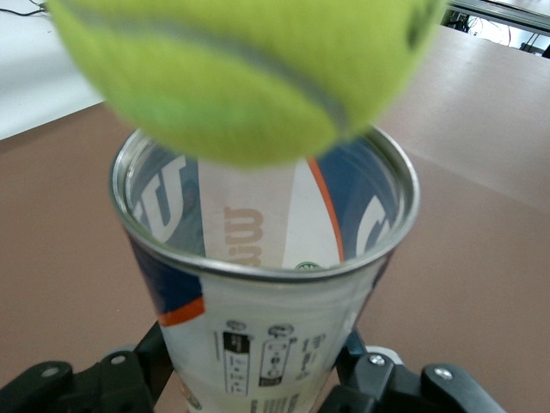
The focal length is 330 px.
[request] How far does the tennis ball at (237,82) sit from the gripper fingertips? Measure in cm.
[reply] 13cm
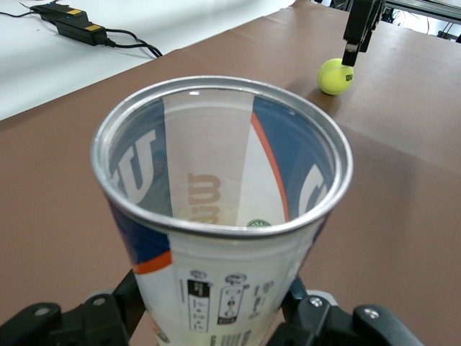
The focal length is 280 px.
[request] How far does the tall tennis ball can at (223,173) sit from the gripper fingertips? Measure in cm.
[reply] 6cm
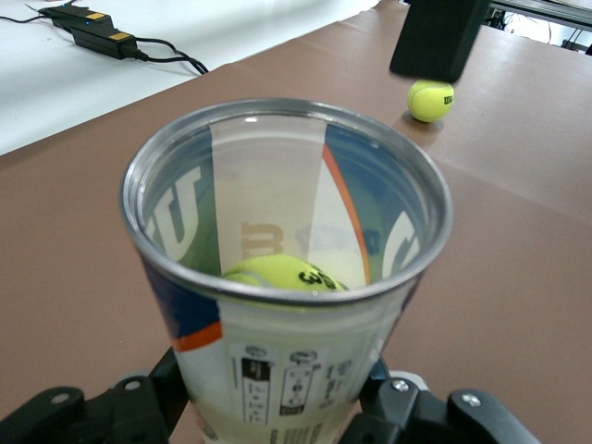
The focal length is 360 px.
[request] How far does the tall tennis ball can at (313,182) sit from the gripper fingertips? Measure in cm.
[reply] 8cm
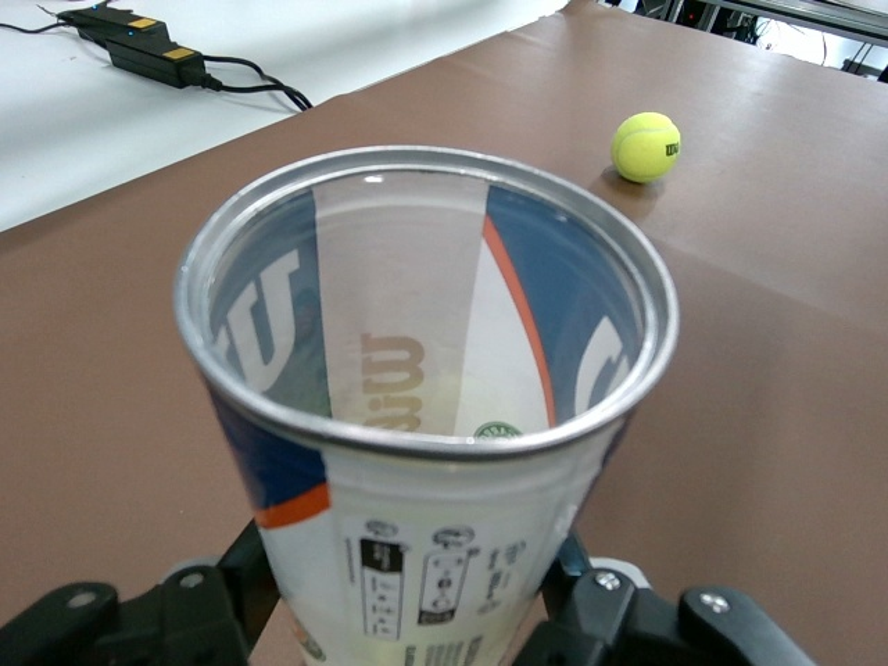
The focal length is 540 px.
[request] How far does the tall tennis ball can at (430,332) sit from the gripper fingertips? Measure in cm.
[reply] 6cm
